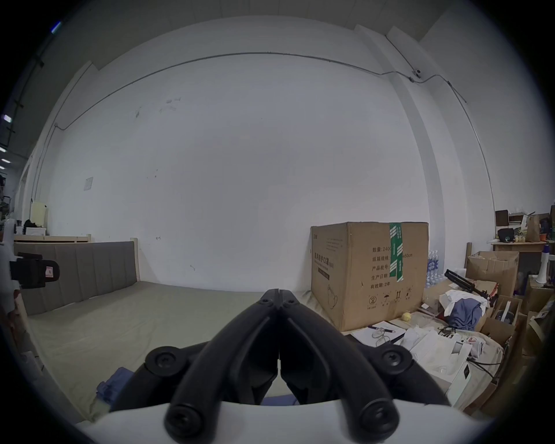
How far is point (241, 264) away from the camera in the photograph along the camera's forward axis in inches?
46.72

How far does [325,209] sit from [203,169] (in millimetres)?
1034

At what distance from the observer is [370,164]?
131.1 cm

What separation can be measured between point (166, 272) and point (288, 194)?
1200 millimetres

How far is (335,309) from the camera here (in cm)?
68.7

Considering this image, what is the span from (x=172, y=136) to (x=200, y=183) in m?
0.62

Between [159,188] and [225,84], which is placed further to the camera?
[225,84]

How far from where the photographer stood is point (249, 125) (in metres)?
1.26

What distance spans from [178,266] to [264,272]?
27.85 inches

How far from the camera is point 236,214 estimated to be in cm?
120.9

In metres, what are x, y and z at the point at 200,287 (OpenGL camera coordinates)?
(-0.608, -0.518, -1.148)

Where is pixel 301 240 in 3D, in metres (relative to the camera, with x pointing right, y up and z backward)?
(0.186, -0.136, -1.230)

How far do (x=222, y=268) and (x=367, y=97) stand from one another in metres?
2.36

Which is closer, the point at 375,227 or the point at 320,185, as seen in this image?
the point at 375,227

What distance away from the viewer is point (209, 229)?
1187 millimetres

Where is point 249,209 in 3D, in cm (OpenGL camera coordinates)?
(-21.0, 9.7, -121.8)

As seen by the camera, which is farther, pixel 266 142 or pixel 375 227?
pixel 266 142

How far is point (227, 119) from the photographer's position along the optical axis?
49.43 inches

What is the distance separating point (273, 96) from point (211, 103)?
61.3 centimetres

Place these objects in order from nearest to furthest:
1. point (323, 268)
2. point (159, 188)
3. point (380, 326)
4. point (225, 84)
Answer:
point (380, 326) < point (323, 268) < point (159, 188) < point (225, 84)

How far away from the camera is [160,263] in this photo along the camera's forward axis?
113.5 centimetres

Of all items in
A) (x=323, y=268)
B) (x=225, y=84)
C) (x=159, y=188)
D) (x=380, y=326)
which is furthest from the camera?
(x=225, y=84)

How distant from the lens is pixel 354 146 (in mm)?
1313
